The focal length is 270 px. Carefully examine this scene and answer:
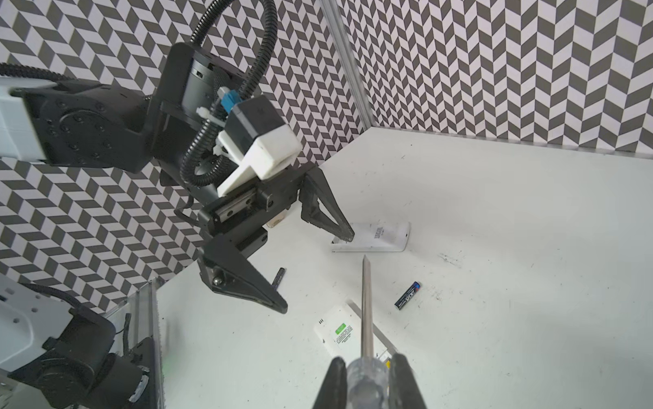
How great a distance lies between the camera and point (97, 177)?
65.6 cm

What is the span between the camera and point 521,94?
1.459 ft

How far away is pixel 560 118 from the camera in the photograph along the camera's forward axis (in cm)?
41.4

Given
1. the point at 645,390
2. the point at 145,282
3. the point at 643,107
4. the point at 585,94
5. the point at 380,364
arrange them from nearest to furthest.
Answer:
the point at 380,364 → the point at 645,390 → the point at 643,107 → the point at 585,94 → the point at 145,282

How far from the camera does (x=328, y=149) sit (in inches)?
34.91

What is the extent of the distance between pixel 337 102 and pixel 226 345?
26.99 inches

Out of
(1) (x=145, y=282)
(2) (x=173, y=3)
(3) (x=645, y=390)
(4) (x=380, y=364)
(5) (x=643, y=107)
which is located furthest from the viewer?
(1) (x=145, y=282)

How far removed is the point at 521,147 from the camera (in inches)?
18.79

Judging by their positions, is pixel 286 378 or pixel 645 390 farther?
pixel 286 378

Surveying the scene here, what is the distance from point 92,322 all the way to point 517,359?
1.721 ft

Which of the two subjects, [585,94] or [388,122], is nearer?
[585,94]

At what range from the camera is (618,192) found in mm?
318

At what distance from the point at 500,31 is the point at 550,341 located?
0.437 meters

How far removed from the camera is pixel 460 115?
1.862 feet

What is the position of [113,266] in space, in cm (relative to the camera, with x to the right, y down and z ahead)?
(-49.9, 14.1, 70.2)

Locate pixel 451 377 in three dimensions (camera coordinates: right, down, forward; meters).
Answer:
(0.128, 0.164, 0.256)

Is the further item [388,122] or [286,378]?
[388,122]

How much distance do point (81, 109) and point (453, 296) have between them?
16.11 inches

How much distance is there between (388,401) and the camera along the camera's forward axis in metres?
0.073

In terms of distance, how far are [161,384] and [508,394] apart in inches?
18.72

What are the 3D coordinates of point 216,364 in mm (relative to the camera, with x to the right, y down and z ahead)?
(-158, 222, 410)

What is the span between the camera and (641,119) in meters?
0.332

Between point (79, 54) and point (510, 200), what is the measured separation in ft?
2.618
